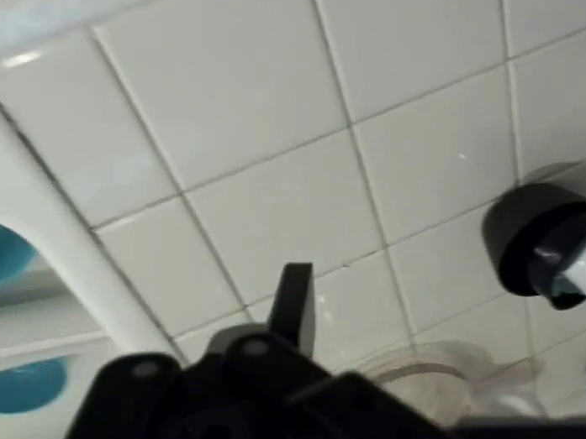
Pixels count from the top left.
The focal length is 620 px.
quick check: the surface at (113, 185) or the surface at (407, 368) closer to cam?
surface at (113, 185)
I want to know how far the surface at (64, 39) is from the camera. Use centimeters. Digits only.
32.0
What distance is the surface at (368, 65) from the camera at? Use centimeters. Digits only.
36.5
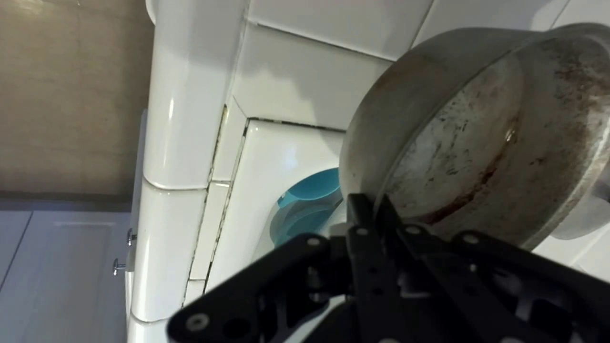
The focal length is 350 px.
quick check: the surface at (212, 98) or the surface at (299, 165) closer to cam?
surface at (212, 98)
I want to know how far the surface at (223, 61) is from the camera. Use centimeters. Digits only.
20.3
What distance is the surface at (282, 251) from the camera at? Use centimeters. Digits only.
11.4
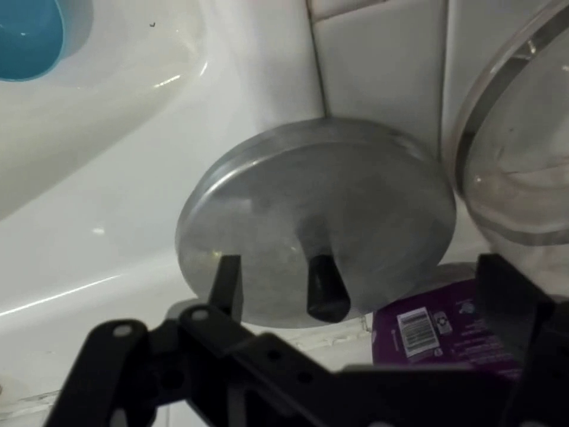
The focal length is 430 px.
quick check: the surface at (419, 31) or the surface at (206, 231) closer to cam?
surface at (419, 31)
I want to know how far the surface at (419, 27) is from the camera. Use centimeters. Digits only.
18.2
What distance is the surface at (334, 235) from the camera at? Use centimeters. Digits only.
22.8
